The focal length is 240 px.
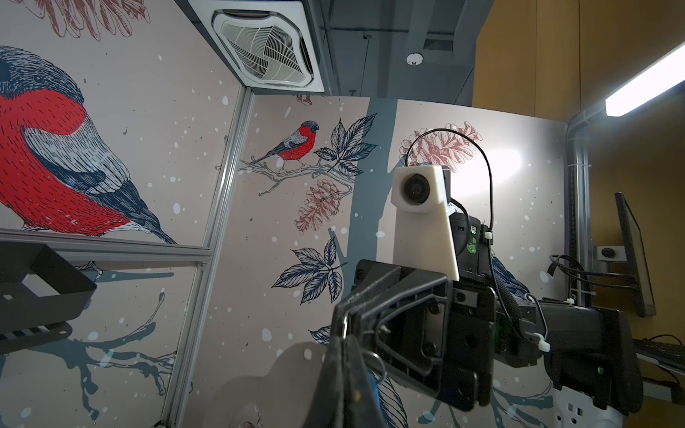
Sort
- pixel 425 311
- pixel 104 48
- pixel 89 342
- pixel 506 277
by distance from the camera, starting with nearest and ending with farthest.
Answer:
1. pixel 425 311
2. pixel 104 48
3. pixel 89 342
4. pixel 506 277

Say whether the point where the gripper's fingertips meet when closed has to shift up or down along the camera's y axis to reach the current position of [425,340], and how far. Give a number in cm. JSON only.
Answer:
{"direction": "down", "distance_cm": 2.4}

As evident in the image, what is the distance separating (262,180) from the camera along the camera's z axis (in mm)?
770

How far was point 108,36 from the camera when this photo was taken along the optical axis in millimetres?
438

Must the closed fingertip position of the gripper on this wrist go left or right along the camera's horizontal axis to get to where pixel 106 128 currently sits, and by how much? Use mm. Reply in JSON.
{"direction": "left", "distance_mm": 440}

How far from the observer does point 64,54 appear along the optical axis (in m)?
0.383

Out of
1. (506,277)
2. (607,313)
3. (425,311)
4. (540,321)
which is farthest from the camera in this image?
(506,277)

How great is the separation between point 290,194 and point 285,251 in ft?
0.539

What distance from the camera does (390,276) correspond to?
0.159m

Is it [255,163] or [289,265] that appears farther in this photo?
[255,163]

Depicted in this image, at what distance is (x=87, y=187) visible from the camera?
0.434 m

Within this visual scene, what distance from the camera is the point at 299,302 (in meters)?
0.684

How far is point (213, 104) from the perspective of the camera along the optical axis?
71.3cm

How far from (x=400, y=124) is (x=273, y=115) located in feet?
1.368

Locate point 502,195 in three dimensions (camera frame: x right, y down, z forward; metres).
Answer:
(0.455, -0.035, 0.676)

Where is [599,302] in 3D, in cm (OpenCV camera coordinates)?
(63.8, 21.6, 59.2)

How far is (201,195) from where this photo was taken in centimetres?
70.5

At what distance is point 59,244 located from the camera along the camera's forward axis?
35.5 centimetres

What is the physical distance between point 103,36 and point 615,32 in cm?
126.5

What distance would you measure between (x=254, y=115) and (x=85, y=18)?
1.438 ft

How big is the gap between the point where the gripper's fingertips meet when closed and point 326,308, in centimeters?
61.4

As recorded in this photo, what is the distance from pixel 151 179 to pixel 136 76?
19.9cm

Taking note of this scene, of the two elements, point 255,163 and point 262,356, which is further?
point 255,163

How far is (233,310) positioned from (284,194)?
35.3 cm

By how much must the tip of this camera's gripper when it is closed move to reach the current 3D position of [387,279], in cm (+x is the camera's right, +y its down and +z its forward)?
(3.0, -0.8, 6.0)

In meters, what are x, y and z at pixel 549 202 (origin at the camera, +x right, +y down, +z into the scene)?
(0.583, -0.017, 0.670)

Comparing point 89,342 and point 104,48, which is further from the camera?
point 89,342
